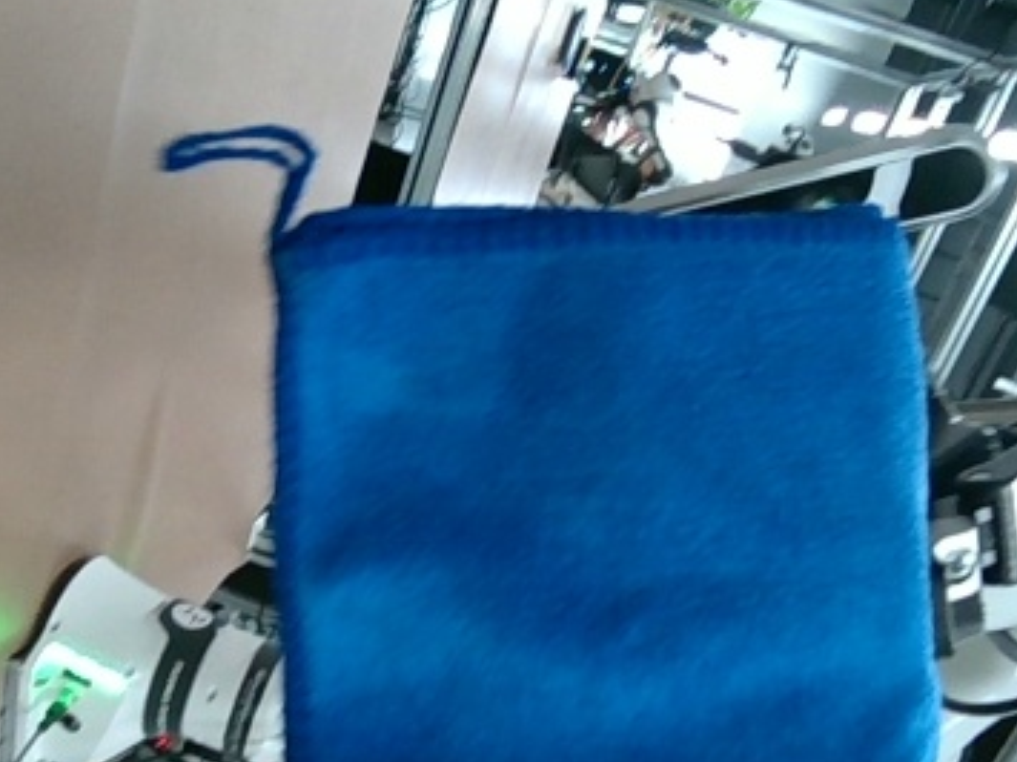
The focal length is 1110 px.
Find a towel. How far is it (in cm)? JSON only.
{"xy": [588, 603], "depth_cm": 17.3}
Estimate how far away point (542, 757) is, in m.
0.17
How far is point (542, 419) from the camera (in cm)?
17.3
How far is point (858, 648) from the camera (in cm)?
17.8
